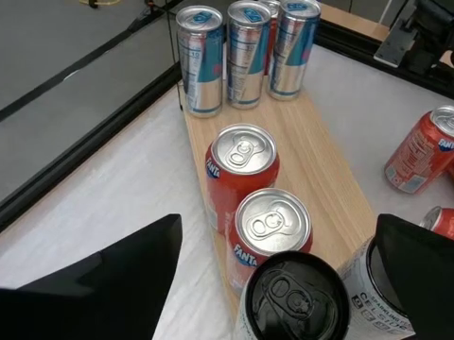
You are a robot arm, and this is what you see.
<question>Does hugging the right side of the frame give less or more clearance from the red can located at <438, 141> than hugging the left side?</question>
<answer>Less</answer>
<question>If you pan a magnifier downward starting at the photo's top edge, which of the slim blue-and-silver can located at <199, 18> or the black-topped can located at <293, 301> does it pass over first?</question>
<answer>The slim blue-and-silver can</answer>
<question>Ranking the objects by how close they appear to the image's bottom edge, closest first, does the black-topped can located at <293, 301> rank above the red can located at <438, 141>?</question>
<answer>Yes</answer>
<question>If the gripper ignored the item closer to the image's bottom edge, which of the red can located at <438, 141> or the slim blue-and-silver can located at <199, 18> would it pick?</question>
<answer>The slim blue-and-silver can</answer>
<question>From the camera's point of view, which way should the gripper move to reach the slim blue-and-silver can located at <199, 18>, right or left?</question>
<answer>Left</answer>
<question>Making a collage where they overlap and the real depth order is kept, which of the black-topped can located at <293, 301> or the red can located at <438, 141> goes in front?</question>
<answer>The black-topped can</answer>
